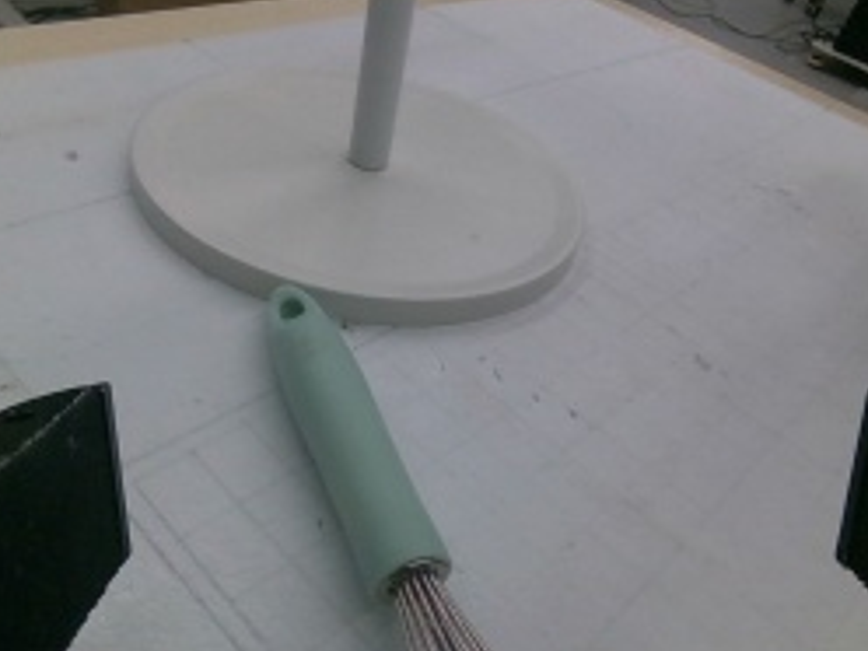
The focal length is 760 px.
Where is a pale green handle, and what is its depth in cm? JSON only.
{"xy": [393, 537], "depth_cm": 18.9}
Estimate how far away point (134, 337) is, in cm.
25.4
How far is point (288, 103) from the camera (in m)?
0.382
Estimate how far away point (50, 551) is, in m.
0.076
